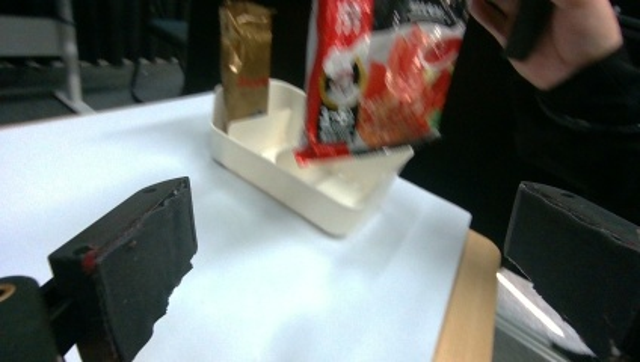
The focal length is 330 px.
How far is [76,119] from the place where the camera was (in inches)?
16.52

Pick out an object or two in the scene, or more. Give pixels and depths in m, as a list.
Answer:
- gold packet (246, 61): 0.394 m
- hanging packet (378, 74): 0.239 m
- tray (317, 205): 0.359 m

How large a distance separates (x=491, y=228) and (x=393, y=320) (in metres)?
0.40

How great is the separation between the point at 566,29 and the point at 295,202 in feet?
0.96

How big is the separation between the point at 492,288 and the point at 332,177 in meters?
0.25

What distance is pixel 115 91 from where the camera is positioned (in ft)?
6.27

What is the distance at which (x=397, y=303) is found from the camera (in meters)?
0.32

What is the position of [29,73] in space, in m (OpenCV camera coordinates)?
(-1.578, -0.589, 1.766)

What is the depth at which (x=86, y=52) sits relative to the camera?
201.8cm

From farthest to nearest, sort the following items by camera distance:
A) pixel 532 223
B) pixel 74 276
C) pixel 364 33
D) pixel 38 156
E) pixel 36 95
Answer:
pixel 36 95 → pixel 38 156 → pixel 364 33 → pixel 532 223 → pixel 74 276

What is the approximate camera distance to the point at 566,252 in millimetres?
70

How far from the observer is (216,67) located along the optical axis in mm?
1394

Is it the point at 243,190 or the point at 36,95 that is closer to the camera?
the point at 243,190

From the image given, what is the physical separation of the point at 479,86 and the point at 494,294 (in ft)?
1.20

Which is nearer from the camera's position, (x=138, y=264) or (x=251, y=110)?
(x=138, y=264)

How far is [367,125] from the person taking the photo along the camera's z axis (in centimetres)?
25.1

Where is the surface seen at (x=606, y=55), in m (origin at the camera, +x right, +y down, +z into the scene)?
(0.226, -0.100, 0.258)

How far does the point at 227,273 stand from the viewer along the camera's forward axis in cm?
29.1
